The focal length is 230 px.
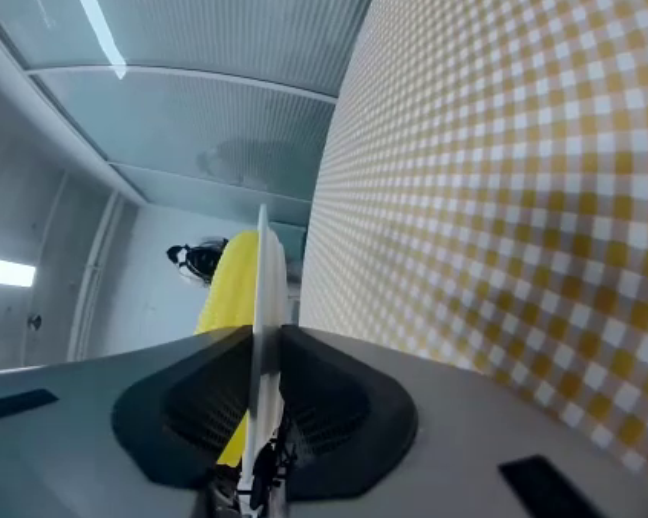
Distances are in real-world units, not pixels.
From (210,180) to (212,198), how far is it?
1.403ft

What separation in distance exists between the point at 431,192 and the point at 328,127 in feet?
3.111

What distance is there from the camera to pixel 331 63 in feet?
2.115

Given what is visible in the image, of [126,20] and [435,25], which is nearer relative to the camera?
[435,25]

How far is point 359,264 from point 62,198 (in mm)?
2941

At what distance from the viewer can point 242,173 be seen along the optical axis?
150.2cm

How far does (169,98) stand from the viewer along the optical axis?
2.488ft

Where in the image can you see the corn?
[225, 268]

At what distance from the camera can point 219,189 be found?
1774 millimetres

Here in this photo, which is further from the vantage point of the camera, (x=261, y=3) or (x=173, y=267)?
(x=173, y=267)

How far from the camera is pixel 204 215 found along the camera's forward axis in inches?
101.93

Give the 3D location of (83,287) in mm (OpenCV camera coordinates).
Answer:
(-2545, 458, 1711)

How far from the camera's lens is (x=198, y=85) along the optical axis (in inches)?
27.55

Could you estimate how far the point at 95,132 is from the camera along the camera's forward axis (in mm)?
932

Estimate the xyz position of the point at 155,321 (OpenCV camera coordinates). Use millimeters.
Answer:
(-2008, 862, 2390)

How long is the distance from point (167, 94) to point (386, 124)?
1.055 metres

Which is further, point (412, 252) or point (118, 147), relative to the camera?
point (118, 147)

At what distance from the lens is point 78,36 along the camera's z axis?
0.305 metres
